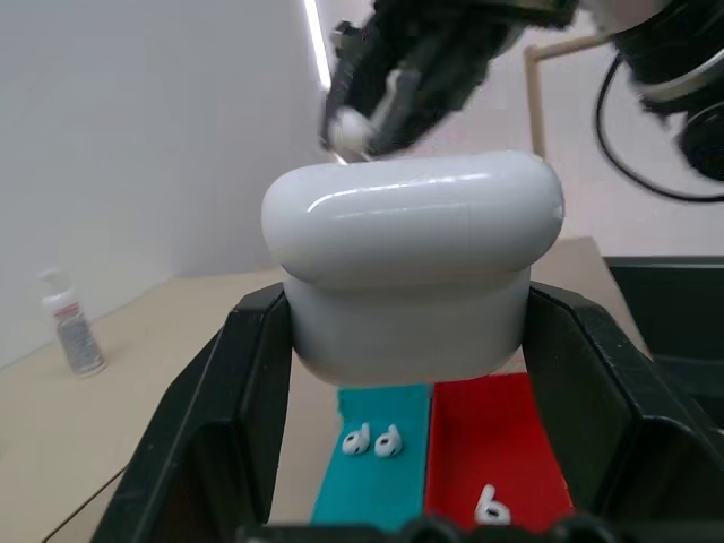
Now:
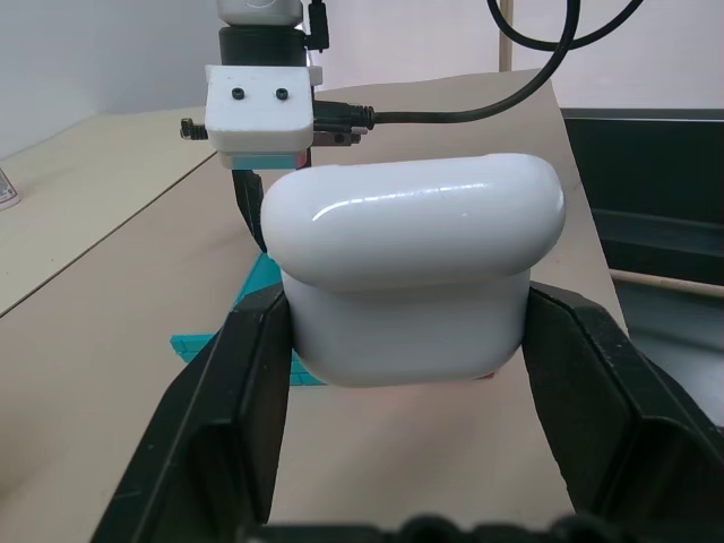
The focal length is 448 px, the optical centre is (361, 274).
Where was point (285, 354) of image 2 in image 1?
on the gripper
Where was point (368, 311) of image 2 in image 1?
moved
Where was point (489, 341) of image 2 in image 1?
moved
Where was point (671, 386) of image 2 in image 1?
on the gripper
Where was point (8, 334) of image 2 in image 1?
[90, 522]
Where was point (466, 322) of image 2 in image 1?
moved
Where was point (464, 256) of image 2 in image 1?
moved
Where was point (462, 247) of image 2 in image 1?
moved
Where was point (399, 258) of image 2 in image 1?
moved
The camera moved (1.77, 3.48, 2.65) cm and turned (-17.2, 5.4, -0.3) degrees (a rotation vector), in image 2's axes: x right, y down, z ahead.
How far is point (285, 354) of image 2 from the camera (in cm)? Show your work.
In image 1: it moves with the camera, so can't triangulate
Depth ≈ 8.8 cm
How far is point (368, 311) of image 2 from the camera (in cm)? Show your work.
In image 1: it moved, so can't triangulate
Depth ≈ 8.5 cm
